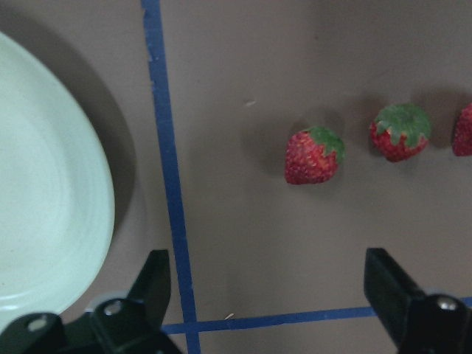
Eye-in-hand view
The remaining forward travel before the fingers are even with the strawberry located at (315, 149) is 3.8cm.
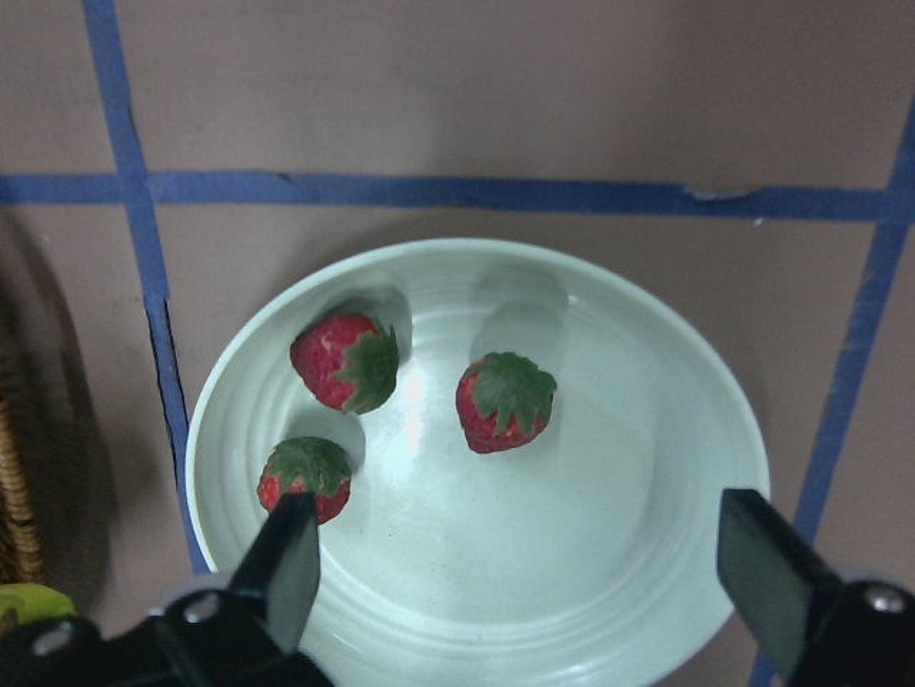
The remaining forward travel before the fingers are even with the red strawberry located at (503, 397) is 4.7cm.
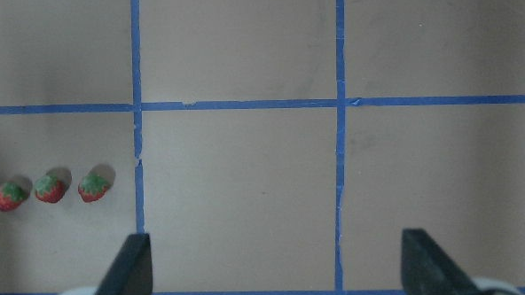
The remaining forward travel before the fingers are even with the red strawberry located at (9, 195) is 30.7cm.
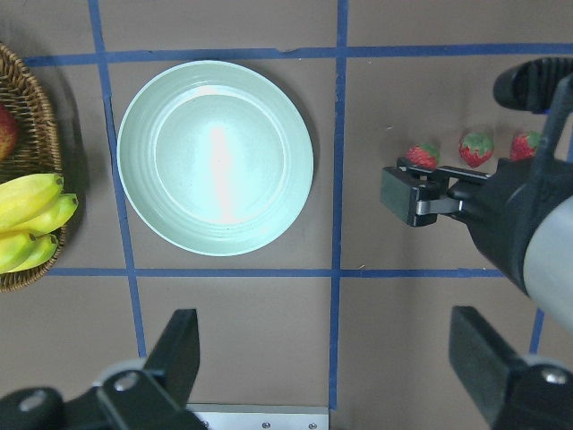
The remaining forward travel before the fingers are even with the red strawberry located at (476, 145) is 26.5cm.
